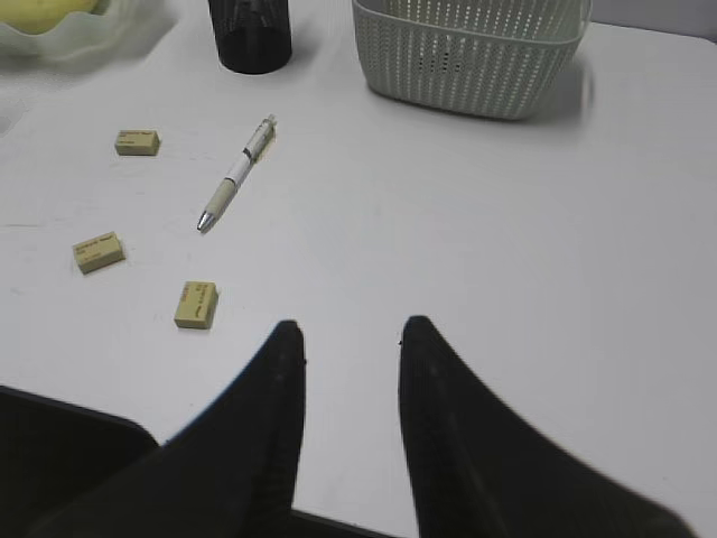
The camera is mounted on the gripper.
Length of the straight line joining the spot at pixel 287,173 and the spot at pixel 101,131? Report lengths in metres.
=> It comes to 0.17 m.
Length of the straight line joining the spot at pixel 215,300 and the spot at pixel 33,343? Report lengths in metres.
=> It comes to 0.12 m.
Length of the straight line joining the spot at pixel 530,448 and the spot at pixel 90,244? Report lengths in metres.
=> It comes to 0.39 m.
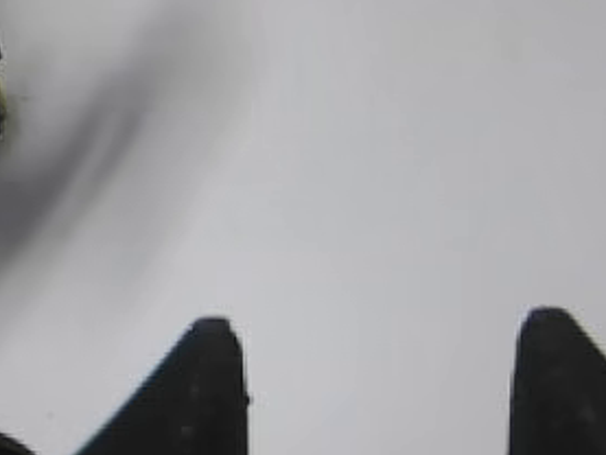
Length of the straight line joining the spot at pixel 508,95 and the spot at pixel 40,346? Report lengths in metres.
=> It comes to 0.19 m.
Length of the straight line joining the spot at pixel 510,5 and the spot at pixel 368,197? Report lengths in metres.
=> It comes to 0.11 m.
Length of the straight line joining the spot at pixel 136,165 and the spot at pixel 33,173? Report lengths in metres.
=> It comes to 0.04 m.
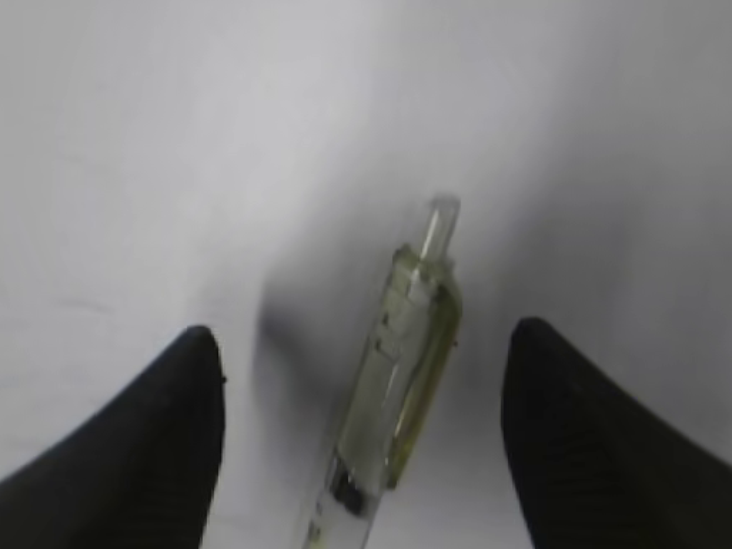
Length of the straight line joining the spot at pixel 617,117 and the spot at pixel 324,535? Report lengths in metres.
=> It comes to 0.09 m.
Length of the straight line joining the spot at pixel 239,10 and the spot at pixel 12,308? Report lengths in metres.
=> It comes to 0.06 m.
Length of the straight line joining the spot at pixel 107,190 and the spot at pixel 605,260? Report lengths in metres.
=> It comes to 0.08 m.
